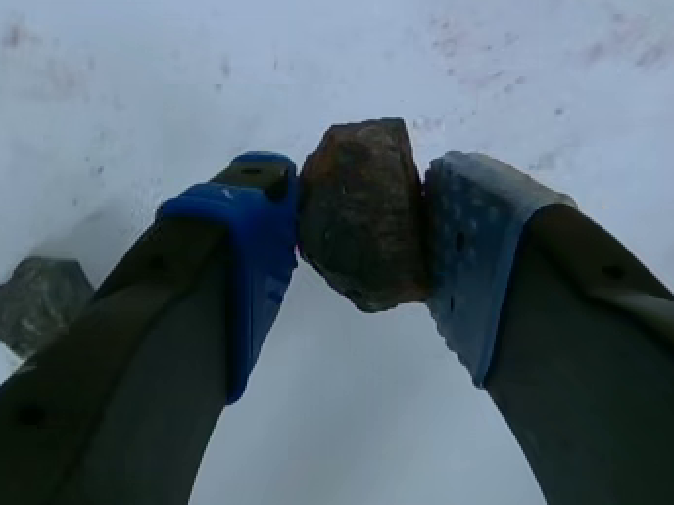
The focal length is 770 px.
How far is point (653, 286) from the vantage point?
0.331ft

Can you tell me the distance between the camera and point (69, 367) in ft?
0.276

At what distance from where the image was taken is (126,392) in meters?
0.084

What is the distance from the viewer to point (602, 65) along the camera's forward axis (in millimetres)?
156

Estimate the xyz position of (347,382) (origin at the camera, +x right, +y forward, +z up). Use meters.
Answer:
(0.002, 0.180, -0.030)

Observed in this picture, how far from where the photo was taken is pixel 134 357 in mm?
86

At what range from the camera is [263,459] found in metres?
0.187

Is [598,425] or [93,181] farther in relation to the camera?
[93,181]

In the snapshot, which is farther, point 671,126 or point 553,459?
point 671,126

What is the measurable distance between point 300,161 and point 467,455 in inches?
3.31

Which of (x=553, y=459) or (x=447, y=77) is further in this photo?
(x=447, y=77)

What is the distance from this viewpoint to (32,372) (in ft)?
0.274

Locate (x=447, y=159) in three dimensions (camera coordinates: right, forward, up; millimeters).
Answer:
(19, 134, 16)

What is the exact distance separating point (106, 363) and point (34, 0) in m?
0.089

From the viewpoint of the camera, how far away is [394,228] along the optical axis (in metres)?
0.133

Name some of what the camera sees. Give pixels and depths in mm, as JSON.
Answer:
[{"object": "brown mineral", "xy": [361, 198], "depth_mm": 133}, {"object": "grey mineral", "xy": [36, 300], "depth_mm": 147}]

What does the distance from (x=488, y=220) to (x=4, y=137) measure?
0.322 ft

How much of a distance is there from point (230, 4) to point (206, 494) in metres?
0.116
